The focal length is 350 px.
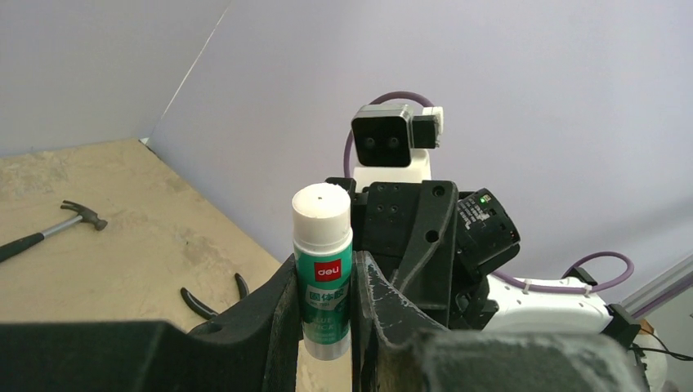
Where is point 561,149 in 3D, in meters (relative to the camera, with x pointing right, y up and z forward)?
(0.405, 0.097, 0.674)

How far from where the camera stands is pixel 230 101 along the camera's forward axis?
30.69 inches

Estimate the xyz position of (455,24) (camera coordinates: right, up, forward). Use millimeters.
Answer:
(193, 327, 651)

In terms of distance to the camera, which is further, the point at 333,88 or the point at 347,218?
the point at 333,88

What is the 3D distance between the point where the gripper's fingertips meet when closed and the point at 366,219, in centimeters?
9.7

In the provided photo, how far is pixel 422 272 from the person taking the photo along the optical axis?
216mm

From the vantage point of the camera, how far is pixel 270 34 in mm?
723

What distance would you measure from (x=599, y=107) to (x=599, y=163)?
0.350 feet

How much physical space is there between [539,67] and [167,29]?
2.259 feet

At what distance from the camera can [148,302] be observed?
52.3 cm

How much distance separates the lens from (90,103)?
24.00 inches

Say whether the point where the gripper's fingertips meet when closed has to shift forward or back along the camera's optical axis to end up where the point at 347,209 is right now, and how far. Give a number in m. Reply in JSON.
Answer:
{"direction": "back", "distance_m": 0.042}

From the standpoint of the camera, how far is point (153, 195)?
0.694 meters

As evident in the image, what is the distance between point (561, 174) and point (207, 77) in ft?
2.527

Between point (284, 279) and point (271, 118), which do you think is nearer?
point (284, 279)

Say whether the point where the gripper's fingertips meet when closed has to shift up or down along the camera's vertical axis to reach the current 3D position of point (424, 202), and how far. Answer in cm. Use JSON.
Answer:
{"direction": "up", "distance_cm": 2.2}

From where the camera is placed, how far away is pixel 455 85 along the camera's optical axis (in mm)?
681

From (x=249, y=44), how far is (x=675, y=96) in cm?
81.1

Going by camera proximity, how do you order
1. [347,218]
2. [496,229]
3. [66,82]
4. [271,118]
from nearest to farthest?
[347,218] < [496,229] < [66,82] < [271,118]

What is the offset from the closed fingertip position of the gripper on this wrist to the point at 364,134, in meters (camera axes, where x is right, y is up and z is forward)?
(0.017, 0.071, 0.107)

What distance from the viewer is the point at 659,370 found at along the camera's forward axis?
124.3cm

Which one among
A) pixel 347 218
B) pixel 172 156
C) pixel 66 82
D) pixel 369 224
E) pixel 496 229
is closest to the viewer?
pixel 347 218

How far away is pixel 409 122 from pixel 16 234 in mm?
545

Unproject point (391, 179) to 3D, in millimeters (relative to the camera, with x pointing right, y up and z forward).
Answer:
(29, 15, 261)

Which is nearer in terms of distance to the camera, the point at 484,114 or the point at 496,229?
the point at 496,229

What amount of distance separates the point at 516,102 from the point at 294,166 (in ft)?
1.557

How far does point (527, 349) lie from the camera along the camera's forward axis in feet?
0.111
